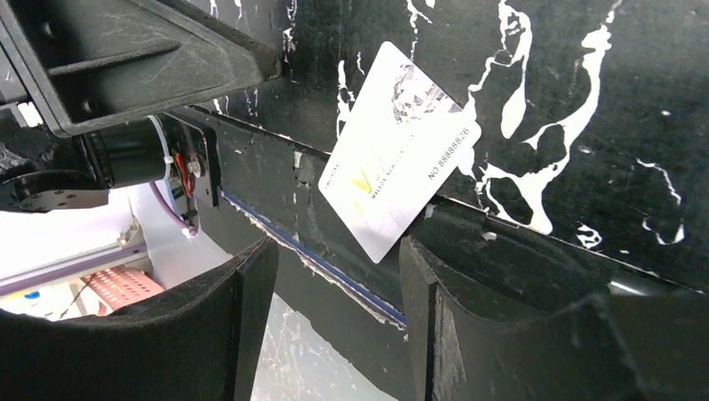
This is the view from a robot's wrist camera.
Is the pale credit card located at (x=410, y=135) positioned to the left or right of the gripper in this frame? Right.
Along the gripper's pointing direction, how far is the fingertip plane from the pale credit card located at (x=410, y=135)? Roughly is fine. Don't use digits. Three centimetres.
